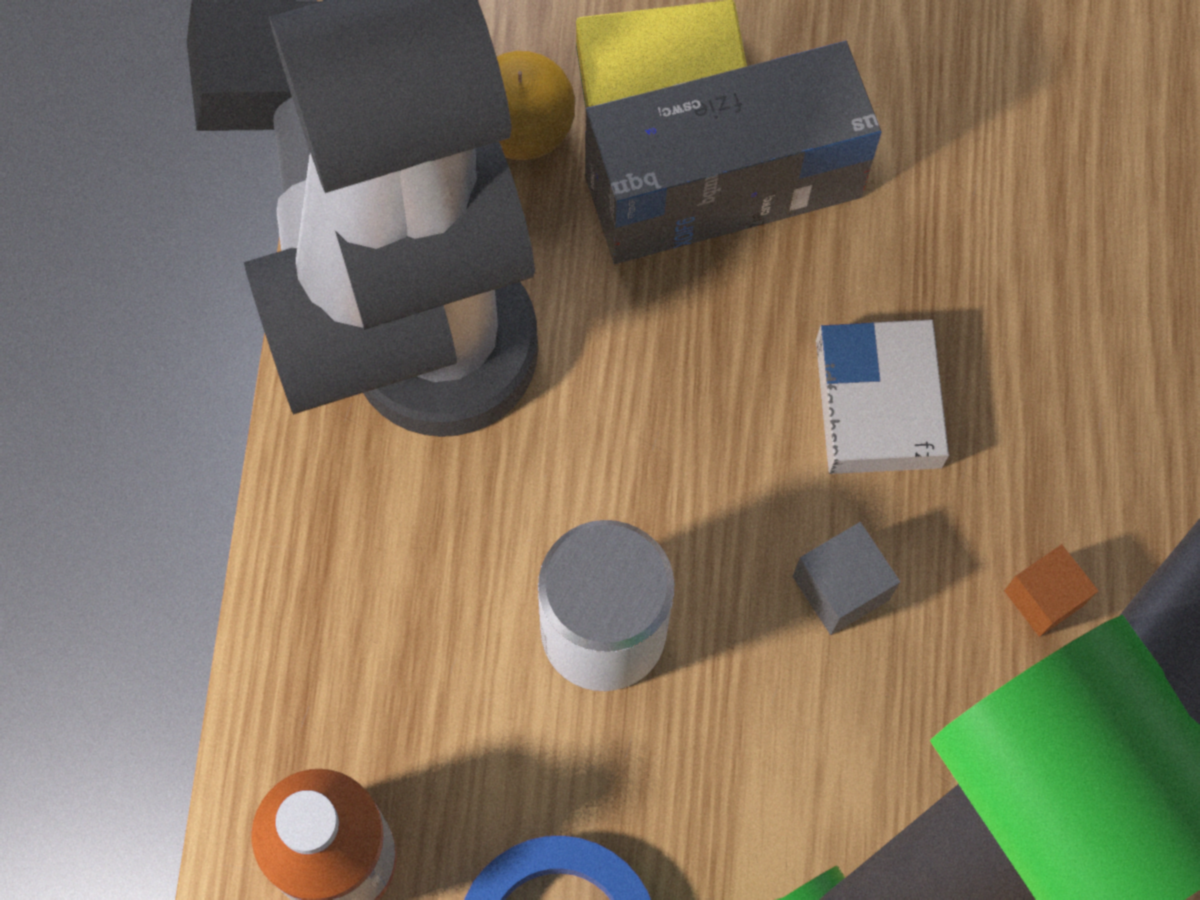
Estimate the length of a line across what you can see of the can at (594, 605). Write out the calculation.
Real size ≈ 7.1 cm
Endpoints: (539, 605), (671, 605)
Apparent size = 671 − 539 = 132 px
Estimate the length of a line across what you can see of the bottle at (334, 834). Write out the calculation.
Real size ≈ 7.8 cm
Endpoints: (251, 834), (392, 834)
Apparent size = 392 − 251 = 141 px
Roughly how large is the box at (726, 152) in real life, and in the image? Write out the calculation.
Real size ≈ 18.1 cm
Endpoints: (589, 189), (873, 113)
Apparent size = √((873 − 589)² + (189 − 113)²) = 294 px
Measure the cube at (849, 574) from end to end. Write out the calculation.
Real size ≈ 5.1 cm
Endpoints: (809, 601), (881, 554)
Apparent size = √((881 − 809)² + (601 − 554)²) = 86 px
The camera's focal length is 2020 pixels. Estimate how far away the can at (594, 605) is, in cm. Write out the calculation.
Distance from the camera = focal length × real size ÷ apparent size = 2020 × 7.1 ÷ 132 = 108.7 cm
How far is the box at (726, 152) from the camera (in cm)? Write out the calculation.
Distance from the camera = focal length × real size ÷ apparent size = 2020 × 18.1 ÷ 294 = 124.4 cm
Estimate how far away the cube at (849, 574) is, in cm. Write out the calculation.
Distance from the camera = focal length × real size ÷ apparent size = 2020 × 5.1 ÷ 86 = 119.8 cm
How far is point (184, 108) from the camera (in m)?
2.14
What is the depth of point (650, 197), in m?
1.20
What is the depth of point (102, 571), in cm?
197.7
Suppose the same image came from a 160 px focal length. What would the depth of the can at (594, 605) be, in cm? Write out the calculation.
Distance from the camera = focal length × real size ÷ apparent size = 160 × 7.1 ÷ 132 = 8.6 cm
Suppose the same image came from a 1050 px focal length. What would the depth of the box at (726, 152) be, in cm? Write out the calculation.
Distance from the camera = focal length × real size ÷ apparent size = 1050 × 18.1 ÷ 294 = 64.6 cm
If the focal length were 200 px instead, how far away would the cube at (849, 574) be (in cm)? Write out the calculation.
Distance from the camera = focal length × real size ÷ apparent size = 200 × 5.1 ÷ 86 = 11.9 cm
